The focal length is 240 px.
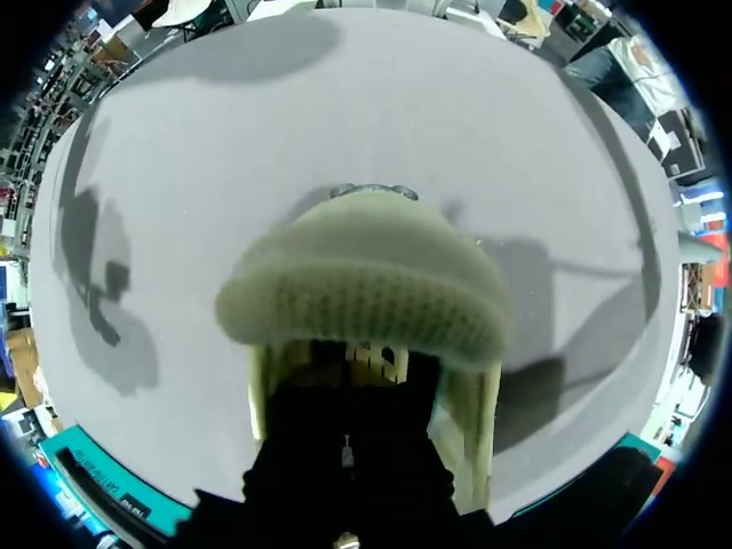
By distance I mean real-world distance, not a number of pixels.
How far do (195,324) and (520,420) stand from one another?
271 mm

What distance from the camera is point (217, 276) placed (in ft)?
0.464

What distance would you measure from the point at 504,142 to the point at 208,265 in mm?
238

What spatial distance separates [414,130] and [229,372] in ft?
0.692

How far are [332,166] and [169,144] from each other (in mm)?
154

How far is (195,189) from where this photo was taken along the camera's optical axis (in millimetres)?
141

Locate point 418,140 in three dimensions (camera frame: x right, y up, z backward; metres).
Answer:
(0.041, 0.091, -0.144)

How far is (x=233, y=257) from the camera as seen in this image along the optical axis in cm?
14.2

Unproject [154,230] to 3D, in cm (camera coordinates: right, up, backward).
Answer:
(-16.1, 3.4, -14.1)

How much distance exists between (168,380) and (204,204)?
145 mm

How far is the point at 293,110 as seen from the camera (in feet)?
0.468

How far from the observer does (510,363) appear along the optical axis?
5.67 inches

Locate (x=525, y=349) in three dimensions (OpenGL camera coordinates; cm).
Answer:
(12.7, -5.7, -14.4)

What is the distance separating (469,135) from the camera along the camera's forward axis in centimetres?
14.4

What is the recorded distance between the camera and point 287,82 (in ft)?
0.467

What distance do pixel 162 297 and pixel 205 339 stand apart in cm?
5.0

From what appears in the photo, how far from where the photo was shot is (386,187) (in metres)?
0.142

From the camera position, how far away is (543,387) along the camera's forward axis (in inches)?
5.69
